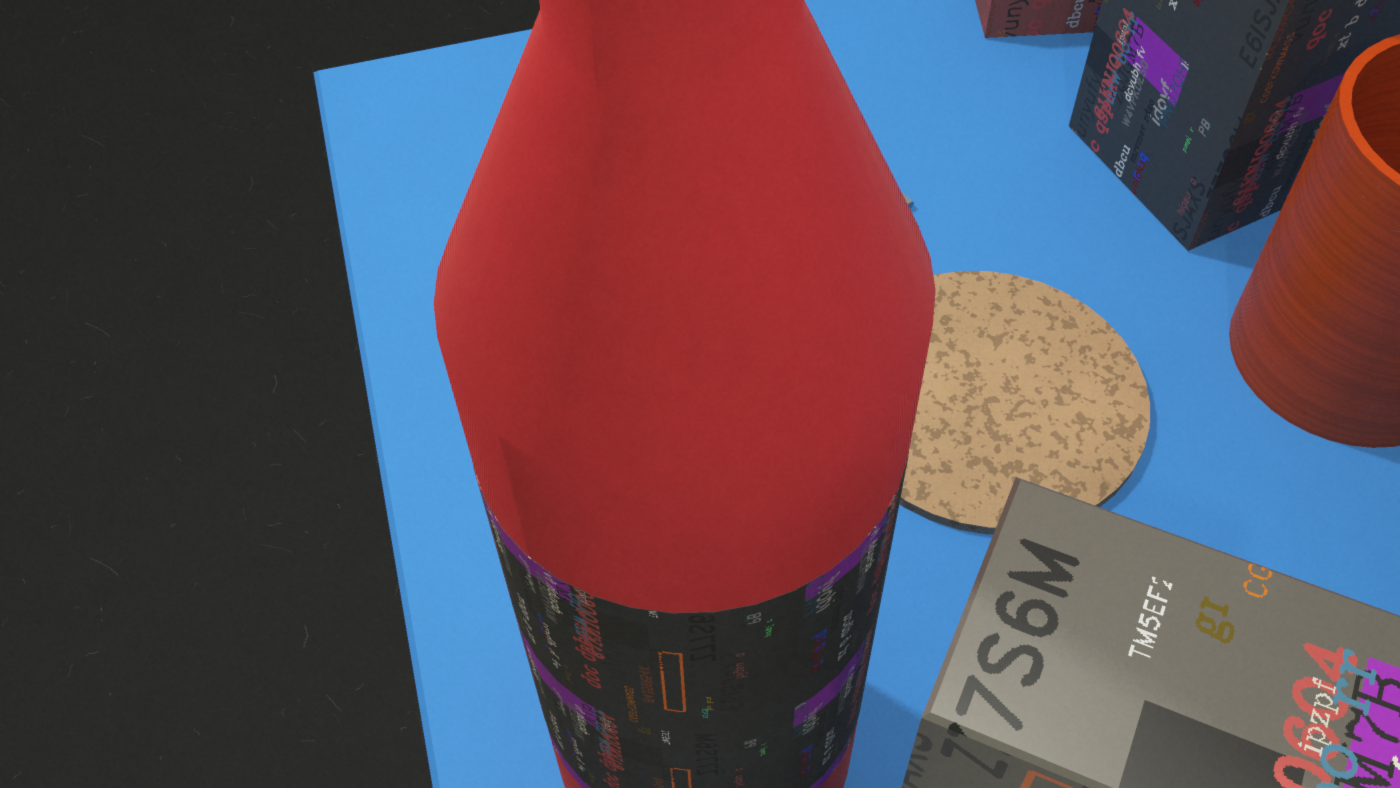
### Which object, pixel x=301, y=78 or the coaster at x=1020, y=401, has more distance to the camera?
That would be pixel x=301, y=78.

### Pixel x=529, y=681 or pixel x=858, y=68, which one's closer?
Pixel x=529, y=681 is closest.

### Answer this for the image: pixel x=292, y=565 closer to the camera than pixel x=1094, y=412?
No.

